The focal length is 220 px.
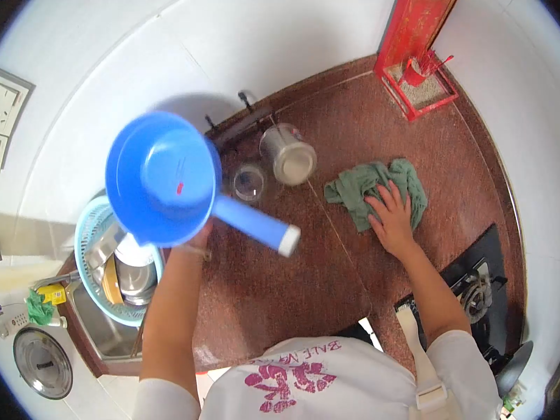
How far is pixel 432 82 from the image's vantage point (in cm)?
41.8

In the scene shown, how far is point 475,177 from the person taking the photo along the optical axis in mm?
405

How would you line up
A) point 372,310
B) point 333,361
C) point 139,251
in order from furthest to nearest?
1. point 372,310
2. point 139,251
3. point 333,361

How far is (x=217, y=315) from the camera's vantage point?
1.597ft

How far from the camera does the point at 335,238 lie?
46.0cm

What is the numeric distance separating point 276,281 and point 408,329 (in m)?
0.304

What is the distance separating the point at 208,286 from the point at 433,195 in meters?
0.602

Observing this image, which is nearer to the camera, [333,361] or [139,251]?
[333,361]

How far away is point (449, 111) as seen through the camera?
42.4cm

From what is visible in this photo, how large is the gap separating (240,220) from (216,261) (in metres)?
0.290

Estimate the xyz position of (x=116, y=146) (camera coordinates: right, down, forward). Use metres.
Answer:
(-0.227, -0.087, 0.224)

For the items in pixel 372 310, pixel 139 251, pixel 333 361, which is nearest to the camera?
pixel 333 361

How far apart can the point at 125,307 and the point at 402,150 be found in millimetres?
795

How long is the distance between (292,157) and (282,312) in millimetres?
350

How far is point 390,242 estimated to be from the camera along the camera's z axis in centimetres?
39.8

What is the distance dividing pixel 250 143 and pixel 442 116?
1.732ft

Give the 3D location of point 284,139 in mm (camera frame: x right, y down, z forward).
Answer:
(8, -120, 355)

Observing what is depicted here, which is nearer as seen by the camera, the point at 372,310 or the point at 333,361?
the point at 333,361

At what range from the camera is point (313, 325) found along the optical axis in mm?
457

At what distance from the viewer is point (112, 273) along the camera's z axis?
0.333m

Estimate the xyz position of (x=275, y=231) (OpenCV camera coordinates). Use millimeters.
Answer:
(-5, 23, 237)

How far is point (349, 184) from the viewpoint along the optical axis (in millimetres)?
422
